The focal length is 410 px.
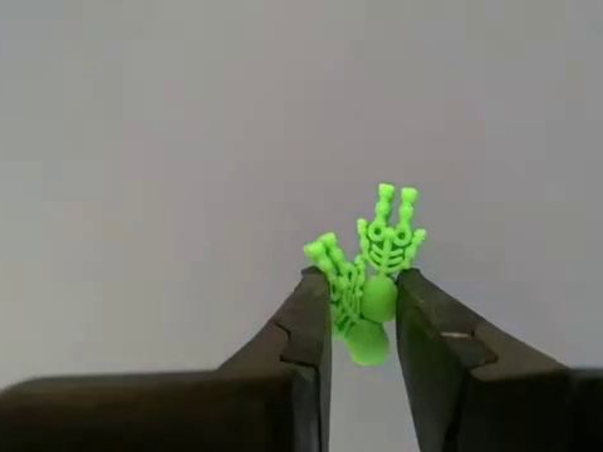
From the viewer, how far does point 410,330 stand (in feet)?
0.280

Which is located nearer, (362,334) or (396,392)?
(362,334)

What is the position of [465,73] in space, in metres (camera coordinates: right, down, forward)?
(0.067, -0.063, 0.163)

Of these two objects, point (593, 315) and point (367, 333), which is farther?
point (593, 315)

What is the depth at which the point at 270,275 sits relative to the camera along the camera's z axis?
0.596 ft

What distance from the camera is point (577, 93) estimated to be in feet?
0.502

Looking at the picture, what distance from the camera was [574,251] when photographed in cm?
15.3

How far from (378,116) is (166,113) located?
3.89 inches

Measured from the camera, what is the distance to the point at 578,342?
152 millimetres

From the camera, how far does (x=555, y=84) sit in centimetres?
15.5

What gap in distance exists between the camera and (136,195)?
19.7cm

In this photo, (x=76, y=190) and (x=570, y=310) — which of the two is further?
(x=76, y=190)

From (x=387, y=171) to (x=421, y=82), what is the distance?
4.0 cm

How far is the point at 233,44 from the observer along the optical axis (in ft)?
0.612

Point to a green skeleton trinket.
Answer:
(371, 271)

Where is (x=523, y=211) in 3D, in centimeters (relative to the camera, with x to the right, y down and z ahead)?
(8.8, -0.6, 15.7)

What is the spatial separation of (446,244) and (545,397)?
0.418 ft

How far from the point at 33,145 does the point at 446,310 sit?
0.716 ft
